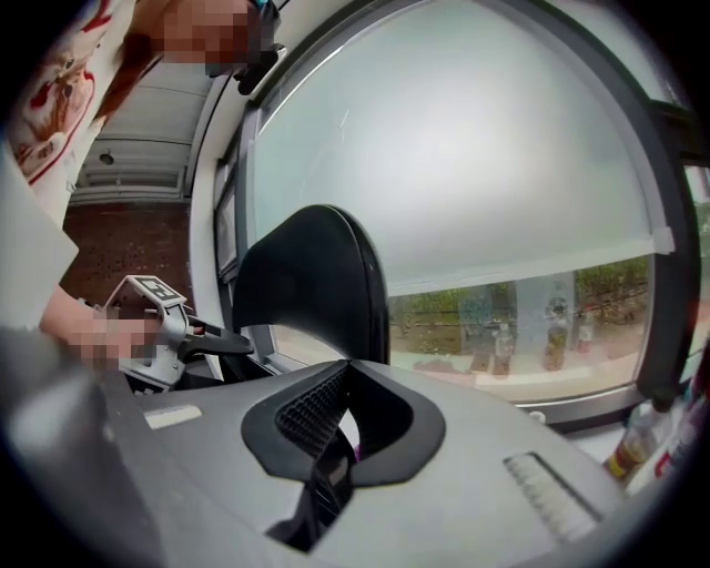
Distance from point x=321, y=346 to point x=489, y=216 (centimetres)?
76.7

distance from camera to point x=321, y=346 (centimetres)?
72.9

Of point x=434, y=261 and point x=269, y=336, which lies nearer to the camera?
point x=434, y=261

